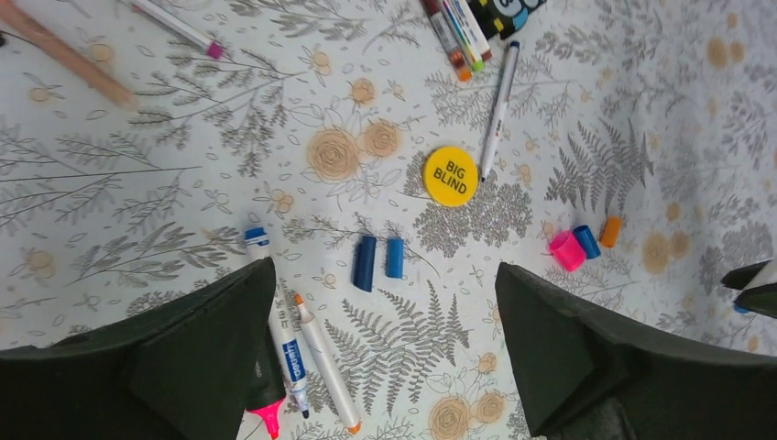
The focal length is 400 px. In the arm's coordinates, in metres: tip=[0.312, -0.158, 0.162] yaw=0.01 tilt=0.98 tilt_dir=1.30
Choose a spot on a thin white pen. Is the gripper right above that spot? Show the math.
Thin white pen: pixel (184, 27)
Where the gripper would land: (309, 259)
Error right in the picture ≈ -0.085 m
Error up in the picture ≈ 0.152 m
Picture right, in the arm's axes = (cos(yaw), sin(yaw)) = (cos(0.01), sin(0.01)) = (1.000, 0.010)
Picture up, in the arm's axes = (-sin(yaw), cos(yaw)) = (-0.010, 1.000)
Move = error right × picture right + error up × picture up = -0.085 × (1.000, 0.010) + 0.152 × (-0.010, 1.000) = (-0.087, 0.151) m
Target = tip + move = (0.312, -0.158) + (-0.087, 0.151) = (0.225, -0.007) m
Distance to move = √((-0.087)² + 0.151²) = 0.174 m
Lined up (within 0.02 m)? 0.174 ≥ 0.02, so no
